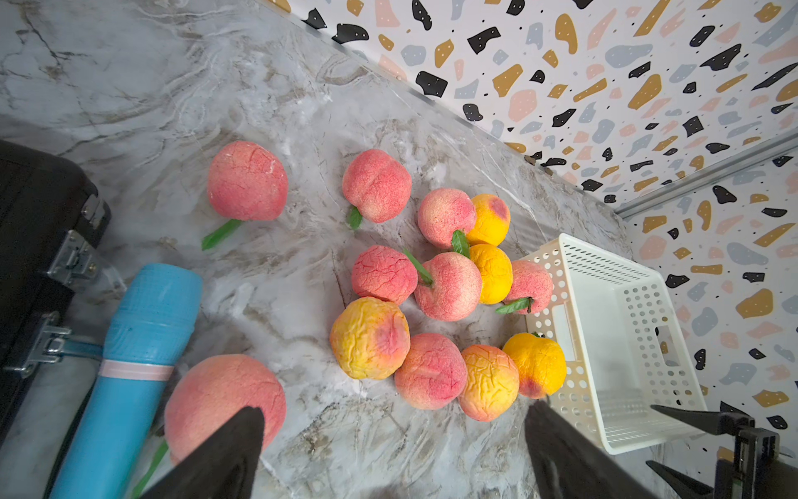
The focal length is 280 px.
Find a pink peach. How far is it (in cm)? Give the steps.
Location: (247, 181)
Opposite edges: (243, 220), (253, 143)
Apparent size = sqrt((253 - 243)**2 + (220 - 143)**2) = 78 px
Actual size ~ 6.2 cm
Distance = focal length * actual size / apparent size = 280 * 6.2 / 78 = 22.3 cm
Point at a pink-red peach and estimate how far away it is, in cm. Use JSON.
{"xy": [430, 375], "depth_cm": 25.0}
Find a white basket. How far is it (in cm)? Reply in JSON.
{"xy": [630, 368], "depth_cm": 53.8}
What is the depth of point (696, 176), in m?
0.65
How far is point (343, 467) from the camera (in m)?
0.25
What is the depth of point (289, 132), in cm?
32.0
